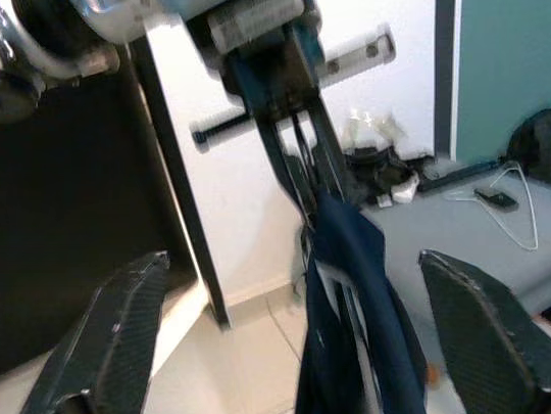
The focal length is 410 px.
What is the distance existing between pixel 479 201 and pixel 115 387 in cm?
104.1

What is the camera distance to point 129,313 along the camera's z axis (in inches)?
3.23

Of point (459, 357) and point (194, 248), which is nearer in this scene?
point (459, 357)

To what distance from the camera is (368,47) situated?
0.22m

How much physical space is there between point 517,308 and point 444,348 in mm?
23

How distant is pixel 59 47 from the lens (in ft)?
0.91

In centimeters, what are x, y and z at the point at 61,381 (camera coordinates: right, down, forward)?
(-3.5, 2.9, 6.6)

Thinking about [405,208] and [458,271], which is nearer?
[458,271]

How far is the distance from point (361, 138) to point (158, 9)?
3.260 ft

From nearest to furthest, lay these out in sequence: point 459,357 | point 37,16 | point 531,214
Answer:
point 459,357 → point 37,16 → point 531,214

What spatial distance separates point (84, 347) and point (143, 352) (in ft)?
0.05

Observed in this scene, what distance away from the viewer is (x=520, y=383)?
0.232 feet

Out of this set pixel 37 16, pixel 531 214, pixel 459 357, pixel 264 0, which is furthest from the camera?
pixel 531 214

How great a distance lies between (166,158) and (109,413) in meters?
0.99

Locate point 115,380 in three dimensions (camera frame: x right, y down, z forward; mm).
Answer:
(-29, 31, 73)

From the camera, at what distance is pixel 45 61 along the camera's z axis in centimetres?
27.8

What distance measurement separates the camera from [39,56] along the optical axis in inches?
10.81

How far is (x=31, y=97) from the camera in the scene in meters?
0.29

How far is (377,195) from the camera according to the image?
105.0cm

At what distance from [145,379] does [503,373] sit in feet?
0.23

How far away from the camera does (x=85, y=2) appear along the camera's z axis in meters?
0.22

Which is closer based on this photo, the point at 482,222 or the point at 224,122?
the point at 224,122

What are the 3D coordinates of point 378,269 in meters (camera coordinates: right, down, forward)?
(0.055, 0.033, 0.222)
